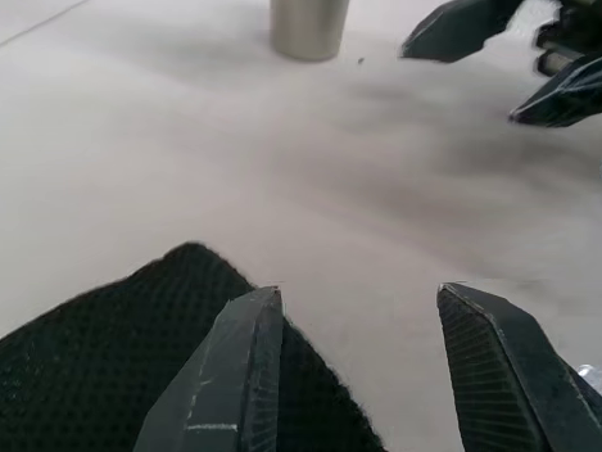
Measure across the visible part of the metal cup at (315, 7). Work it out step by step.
Real span ~ 4.2 cm
Opposite edges: (271, 7), (347, 7)
Apparent span = 347 - 271 = 76 px
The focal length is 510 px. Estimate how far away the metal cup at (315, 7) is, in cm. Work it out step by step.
Depth = focal length * real span / apparent span = 510 * 4.2 / 76 = 28.2 cm
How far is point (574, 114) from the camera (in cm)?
17.5
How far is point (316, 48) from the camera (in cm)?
27.9
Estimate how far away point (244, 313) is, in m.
0.083
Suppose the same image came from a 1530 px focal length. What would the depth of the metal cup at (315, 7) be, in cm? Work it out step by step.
Depth = focal length * real span / apparent span = 1530 * 4.2 / 76 = 84.6 cm
